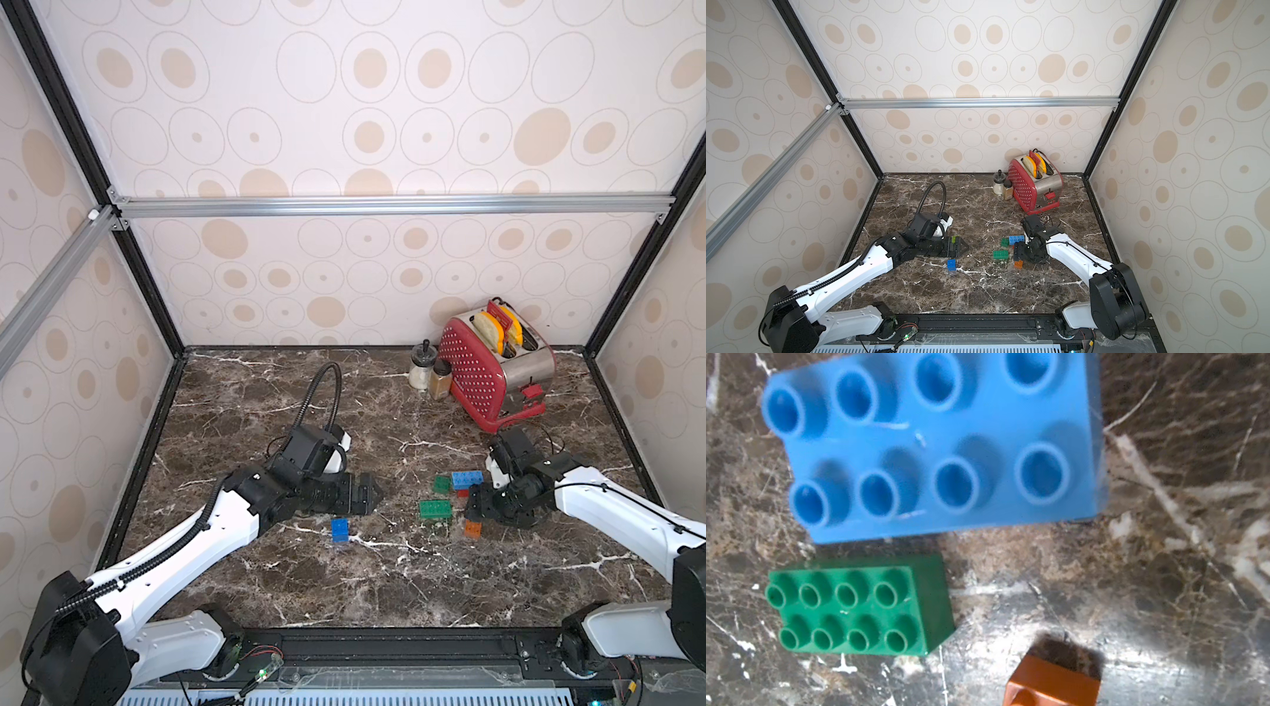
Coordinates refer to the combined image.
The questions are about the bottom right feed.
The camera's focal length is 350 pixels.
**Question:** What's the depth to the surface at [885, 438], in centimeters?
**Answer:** 7.7

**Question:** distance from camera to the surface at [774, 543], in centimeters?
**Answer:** 18.2

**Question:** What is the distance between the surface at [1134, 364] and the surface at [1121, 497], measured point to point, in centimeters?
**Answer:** 3.7

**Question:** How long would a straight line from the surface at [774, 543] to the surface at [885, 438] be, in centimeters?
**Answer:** 13.0

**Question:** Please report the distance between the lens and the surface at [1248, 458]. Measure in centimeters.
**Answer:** 9.5

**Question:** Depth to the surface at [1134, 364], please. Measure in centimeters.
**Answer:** 10.7

